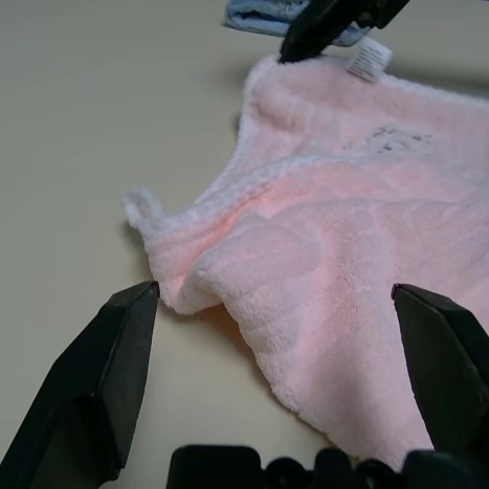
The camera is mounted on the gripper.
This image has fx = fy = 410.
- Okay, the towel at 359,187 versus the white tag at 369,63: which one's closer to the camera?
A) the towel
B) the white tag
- A
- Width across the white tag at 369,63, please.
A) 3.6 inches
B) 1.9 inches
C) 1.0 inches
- C
